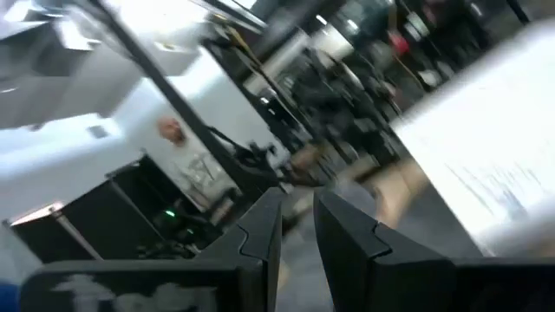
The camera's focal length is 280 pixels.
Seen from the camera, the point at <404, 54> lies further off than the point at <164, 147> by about 1.21 metres.
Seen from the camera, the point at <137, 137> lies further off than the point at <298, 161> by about 0.95 metres.
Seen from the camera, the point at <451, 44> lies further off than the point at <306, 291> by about 3.56 metres.
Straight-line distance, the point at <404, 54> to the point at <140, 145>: 3.77 metres.
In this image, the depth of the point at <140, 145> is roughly 2.95 metres.
